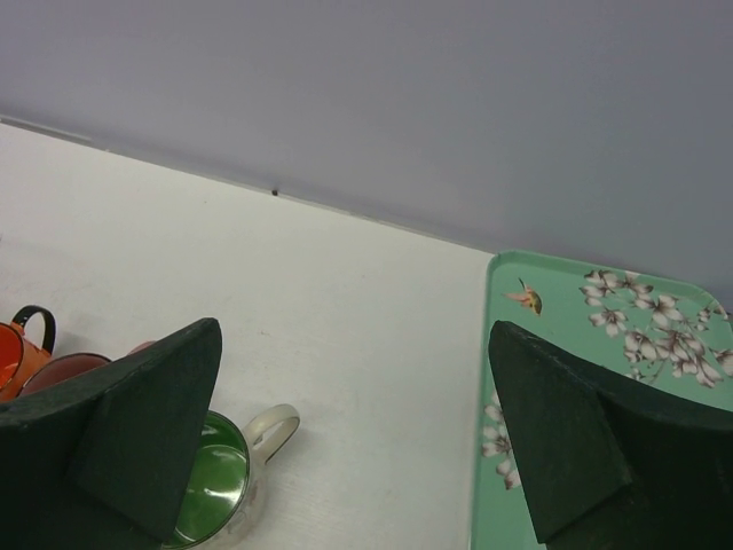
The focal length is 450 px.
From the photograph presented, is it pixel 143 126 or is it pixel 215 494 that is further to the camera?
pixel 143 126

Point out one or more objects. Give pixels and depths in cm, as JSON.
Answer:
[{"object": "green tray", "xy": [550, 321], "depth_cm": 55.8}]

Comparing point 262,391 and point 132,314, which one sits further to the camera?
point 132,314

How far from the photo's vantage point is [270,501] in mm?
434

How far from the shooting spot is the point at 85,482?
2.98 inches

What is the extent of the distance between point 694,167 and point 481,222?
23.8cm

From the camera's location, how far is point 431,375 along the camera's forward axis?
1.687 feet

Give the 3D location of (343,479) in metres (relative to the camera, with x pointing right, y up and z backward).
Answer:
(-0.021, -0.206, -0.449)

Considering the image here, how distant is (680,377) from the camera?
1.727 ft

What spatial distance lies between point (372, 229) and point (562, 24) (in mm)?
329

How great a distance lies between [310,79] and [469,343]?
1.156 ft

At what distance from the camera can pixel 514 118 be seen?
46.5cm

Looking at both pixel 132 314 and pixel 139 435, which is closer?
pixel 139 435

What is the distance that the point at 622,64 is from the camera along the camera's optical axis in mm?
391

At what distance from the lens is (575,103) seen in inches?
17.01

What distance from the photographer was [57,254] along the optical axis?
57.3 centimetres

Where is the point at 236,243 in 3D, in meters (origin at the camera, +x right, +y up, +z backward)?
(-0.169, 0.040, -0.599)

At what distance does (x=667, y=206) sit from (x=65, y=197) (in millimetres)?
767
